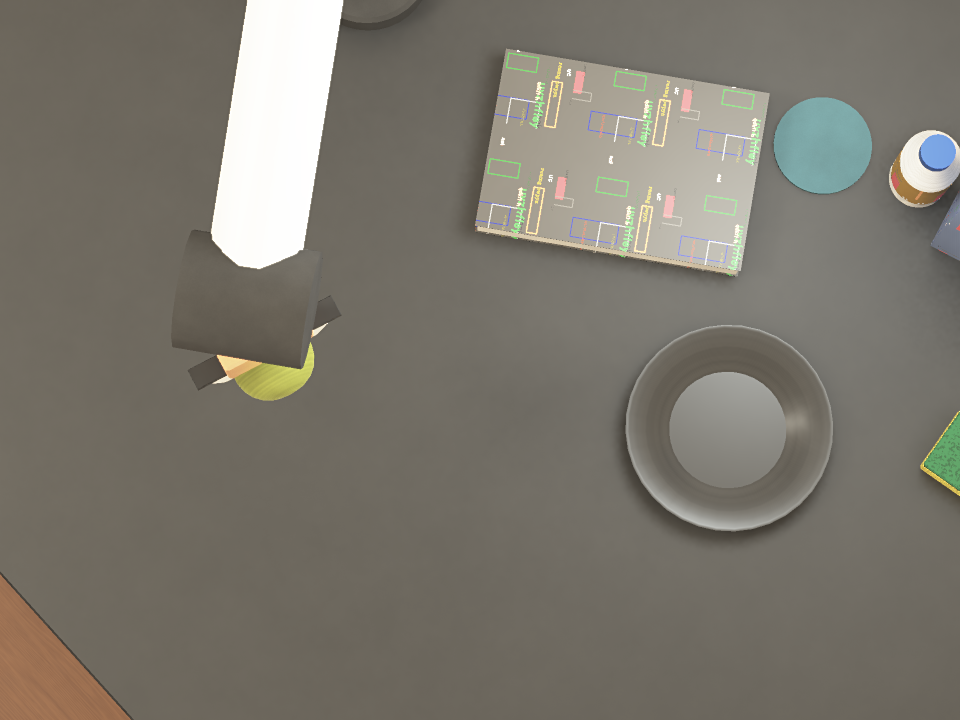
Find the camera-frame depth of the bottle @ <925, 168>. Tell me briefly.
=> 2.67 meters from the camera.
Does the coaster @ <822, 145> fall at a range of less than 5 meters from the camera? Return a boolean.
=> True
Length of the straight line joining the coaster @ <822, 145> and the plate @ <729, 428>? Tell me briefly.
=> It's about 0.27 meters.
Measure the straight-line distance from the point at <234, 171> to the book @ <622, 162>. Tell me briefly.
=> roughly 0.63 meters
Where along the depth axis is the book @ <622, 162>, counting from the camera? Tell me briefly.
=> That's 2.74 meters.
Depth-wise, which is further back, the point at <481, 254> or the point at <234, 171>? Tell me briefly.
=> The point at <481, 254>.
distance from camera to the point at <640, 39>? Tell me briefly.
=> That's 2.79 meters.
